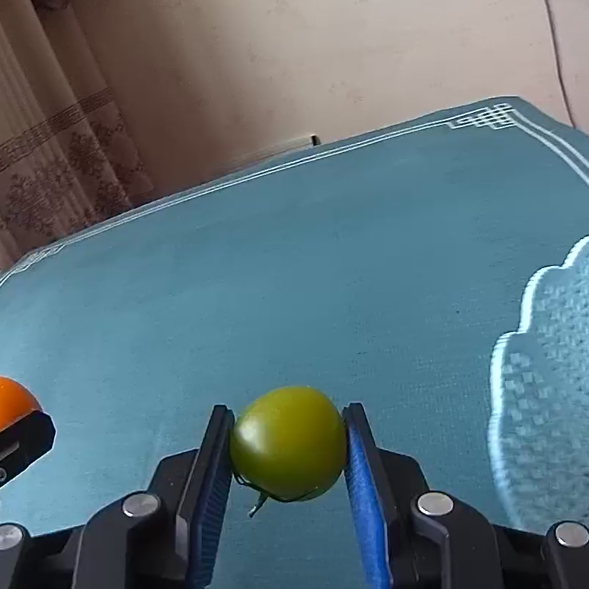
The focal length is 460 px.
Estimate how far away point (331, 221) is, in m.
0.395
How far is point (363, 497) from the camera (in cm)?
8.5
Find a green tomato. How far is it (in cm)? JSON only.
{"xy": [290, 436], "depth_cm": 10.2}
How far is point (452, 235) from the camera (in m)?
0.318
